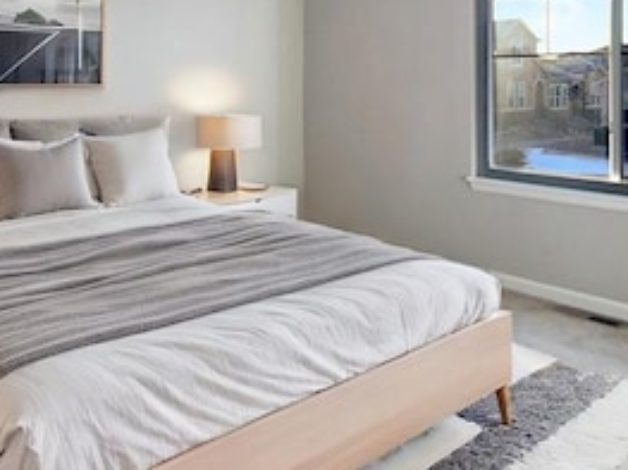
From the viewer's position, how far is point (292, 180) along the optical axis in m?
5.48

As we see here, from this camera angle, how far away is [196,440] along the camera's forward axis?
1825mm

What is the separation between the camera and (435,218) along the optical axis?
476 cm

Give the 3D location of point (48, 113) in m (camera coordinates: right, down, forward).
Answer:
(-1.53, -0.70, 3.89)

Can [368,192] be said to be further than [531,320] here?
Yes

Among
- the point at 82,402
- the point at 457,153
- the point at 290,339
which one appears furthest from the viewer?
the point at 457,153

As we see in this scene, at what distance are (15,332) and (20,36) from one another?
241 centimetres

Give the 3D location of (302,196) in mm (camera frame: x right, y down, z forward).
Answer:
(-110, -319, 5521)

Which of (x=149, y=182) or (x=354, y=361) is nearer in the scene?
(x=354, y=361)

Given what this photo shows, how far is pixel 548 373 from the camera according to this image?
3328mm

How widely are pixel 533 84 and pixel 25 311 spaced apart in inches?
132

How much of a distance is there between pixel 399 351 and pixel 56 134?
229 cm

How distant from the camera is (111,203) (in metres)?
3.61

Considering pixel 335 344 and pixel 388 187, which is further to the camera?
pixel 388 187

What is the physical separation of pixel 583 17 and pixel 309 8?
198 cm

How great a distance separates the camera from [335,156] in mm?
5256

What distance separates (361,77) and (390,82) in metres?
0.25

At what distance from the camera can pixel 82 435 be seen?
1599mm

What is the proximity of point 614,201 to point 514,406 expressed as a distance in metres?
1.54

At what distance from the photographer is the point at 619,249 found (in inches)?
159

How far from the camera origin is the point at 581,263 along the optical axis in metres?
4.19

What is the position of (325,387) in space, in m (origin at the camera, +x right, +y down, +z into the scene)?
(0.02, 0.42, 2.16)

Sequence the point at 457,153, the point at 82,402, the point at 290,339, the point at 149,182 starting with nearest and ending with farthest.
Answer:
1. the point at 82,402
2. the point at 290,339
3. the point at 149,182
4. the point at 457,153
